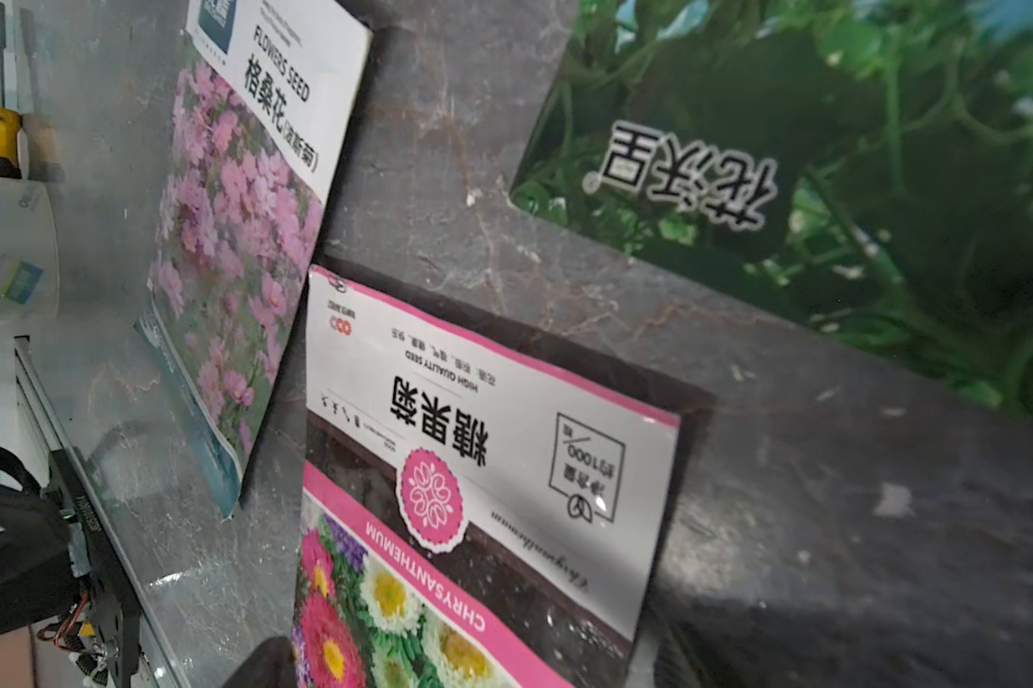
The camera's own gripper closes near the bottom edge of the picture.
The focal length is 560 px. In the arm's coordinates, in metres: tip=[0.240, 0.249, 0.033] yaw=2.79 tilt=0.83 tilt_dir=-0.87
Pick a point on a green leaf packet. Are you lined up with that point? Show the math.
Green leaf packet: at (945, 137)
Spot straight below the gripper: (562, 625)
Error right in the image ≈ 0.056 m
Error up in the image ≈ 0.078 m
Image right, in the arm's axes = (cos(yaw), sin(yaw)) = (cos(2.79), sin(2.79)) = (-0.939, 0.344)
Image up, in the arm's axes = (-sin(yaw), cos(yaw)) = (-0.344, -0.939)
Move = error right × image right + error up × image up = 0.056 × (-0.939, 0.344) + 0.078 × (-0.344, -0.939) = (-0.079, -0.054) m
Goal = tip + move = (0.240, 0.249) + (-0.079, -0.054) = (0.161, 0.195) m
Length of the move = √((-0.079)² + (-0.054)²) = 0.096 m
Lined up (within 0.02 m)? 0.096 ≥ 0.02, so no
